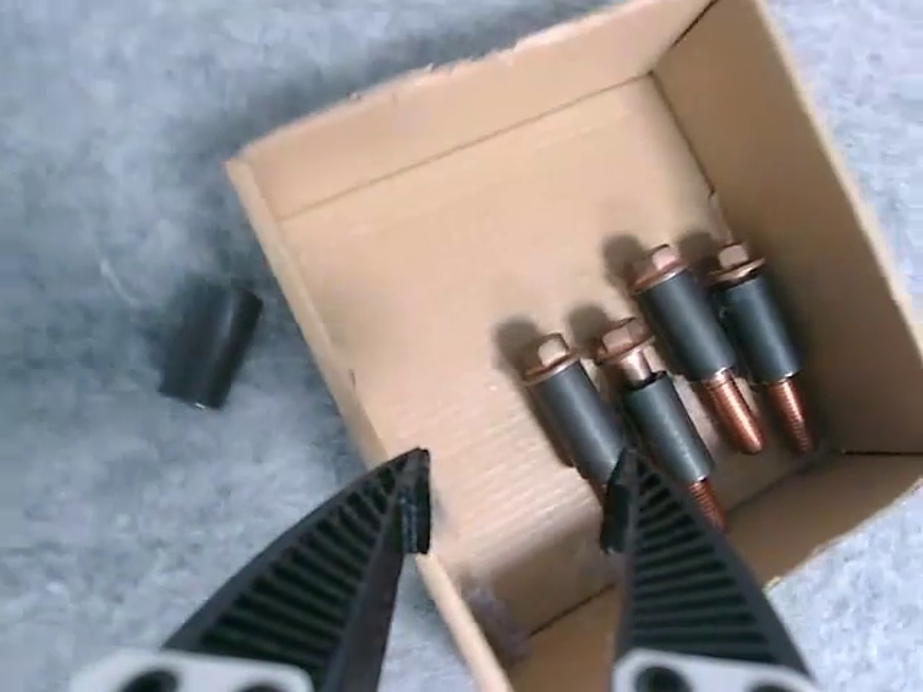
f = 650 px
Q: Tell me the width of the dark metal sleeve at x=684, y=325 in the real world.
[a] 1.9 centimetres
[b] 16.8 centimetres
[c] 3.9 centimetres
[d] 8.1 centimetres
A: [a] 1.9 centimetres
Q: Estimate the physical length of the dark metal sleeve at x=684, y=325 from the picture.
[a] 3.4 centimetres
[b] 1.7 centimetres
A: [a] 3.4 centimetres
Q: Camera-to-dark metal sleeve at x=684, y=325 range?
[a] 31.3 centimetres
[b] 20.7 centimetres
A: [b] 20.7 centimetres
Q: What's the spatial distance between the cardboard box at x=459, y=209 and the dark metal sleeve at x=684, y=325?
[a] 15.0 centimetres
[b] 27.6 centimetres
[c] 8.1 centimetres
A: [c] 8.1 centimetres
